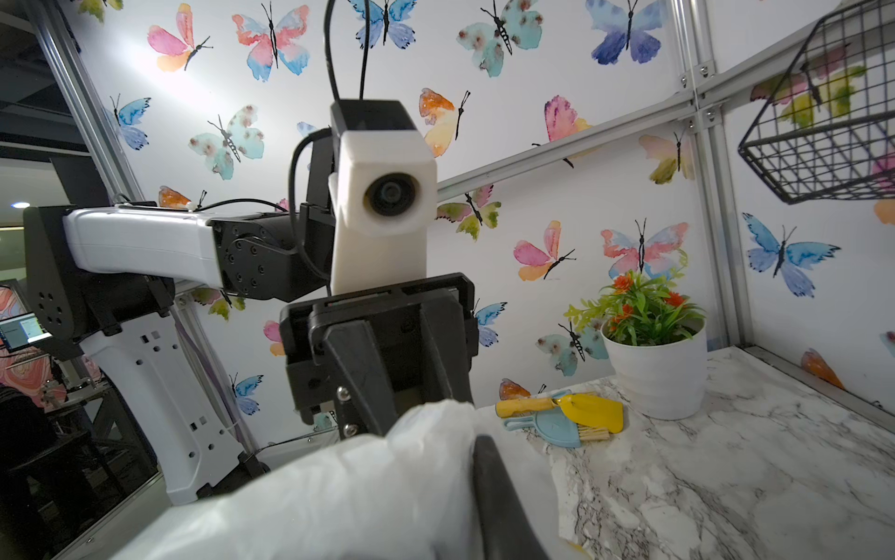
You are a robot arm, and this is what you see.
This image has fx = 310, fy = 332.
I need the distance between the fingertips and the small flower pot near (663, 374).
42 cm
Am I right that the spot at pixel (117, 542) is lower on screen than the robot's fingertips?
yes
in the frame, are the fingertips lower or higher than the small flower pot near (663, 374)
lower
